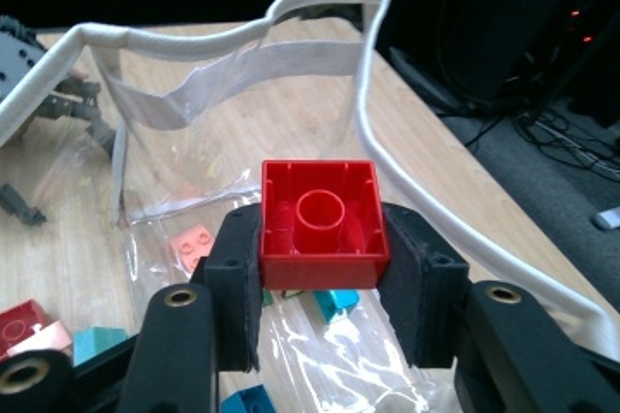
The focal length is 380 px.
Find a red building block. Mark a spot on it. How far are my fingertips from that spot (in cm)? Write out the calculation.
Where the fingertips would meet: pixel (318, 228), depth ≈ 11.2 cm
Red building block: pixel (322, 243), depth ≈ 9.5 cm
Ahead = object depth − fingertip depth = 9.5 − 11.2 = -1.7 cm
Right of the fingertips ≈ 0.0 cm
Down from the fingertips ≈ 0.3 cm
Total distance = √(ahead² + right² + down²) = √((-1.7)² + 0.0² + 0.3²) = 1.7 cm
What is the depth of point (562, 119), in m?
1.734
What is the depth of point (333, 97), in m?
0.487
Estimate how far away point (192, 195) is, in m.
0.358
